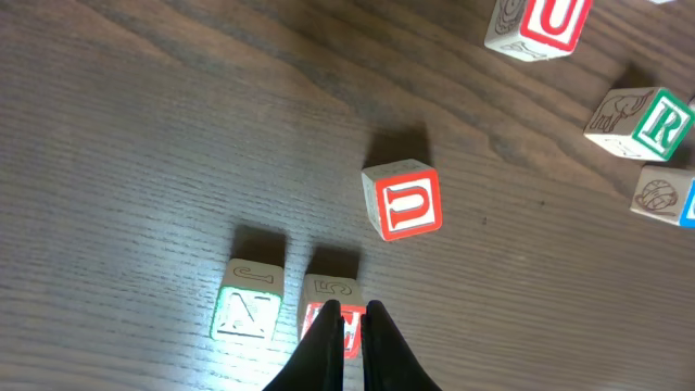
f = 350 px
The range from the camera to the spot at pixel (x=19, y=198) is 162 millimetres.
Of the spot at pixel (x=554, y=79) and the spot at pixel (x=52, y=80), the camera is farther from the spot at pixel (x=554, y=79).
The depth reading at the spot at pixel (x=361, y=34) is 170 millimetres.
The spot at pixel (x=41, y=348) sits 181 millimetres from the camera.
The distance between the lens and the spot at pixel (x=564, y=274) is 228 millimetres.
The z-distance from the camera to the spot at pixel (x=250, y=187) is 179 millimetres.
